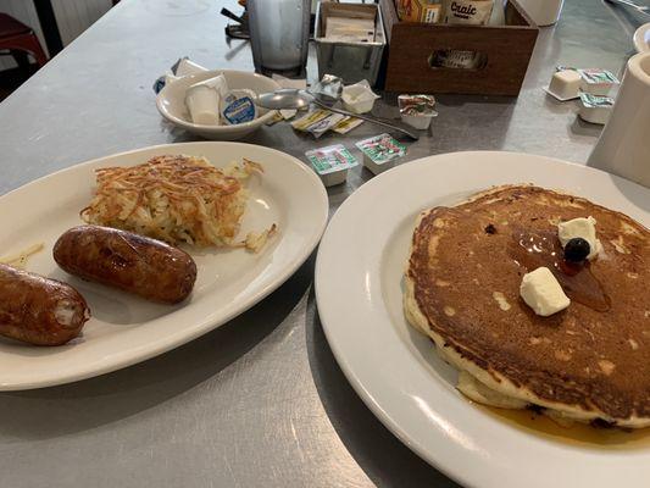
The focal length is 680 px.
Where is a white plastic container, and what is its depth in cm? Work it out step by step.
Position in the image: (206, 100)
Edge pixels: (198, 123), (220, 75)
Span in pixels = √((220 - 198)² + (123 - 75)²) = 53 px
Physical span ≈ 5.1 cm
Distance from the camera = focal length · physical span / span in pixels = 680 · 5.1 / 53 = 65.4 cm
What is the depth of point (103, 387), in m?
0.456
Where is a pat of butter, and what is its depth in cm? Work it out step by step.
Position in the image: (543, 292)
Edge pixels: (526, 273), (559, 310)
Span in pixels = √((559 - 526)² + (310 - 273)²) = 50 px
Physical span ≈ 3.2 cm
Distance from the camera = focal length · physical span / span in pixels = 680 · 3.2 / 50 = 43.5 cm
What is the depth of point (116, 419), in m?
0.442
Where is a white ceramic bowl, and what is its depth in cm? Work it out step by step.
Position in the image: (214, 132)
Edge pixels: (157, 106), (279, 88)
Span in pixels = √((279 - 157)² + (106 - 88)²) = 123 px
Physical span ≈ 12.0 cm
Distance from the camera = focal length · physical span / span in pixels = 680 · 12.0 / 123 = 66.3 cm
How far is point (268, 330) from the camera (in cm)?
49.1
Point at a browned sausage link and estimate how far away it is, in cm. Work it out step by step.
Position in the image: (127, 262)
Edge pixels: (56, 243), (193, 281)
Span in pixels = √((193 - 56)² + (281 - 243)²) = 142 px
Physical span ≈ 9.9 cm
Distance from the camera = focal length · physical span / span in pixels = 680 · 9.9 / 142 = 47.4 cm
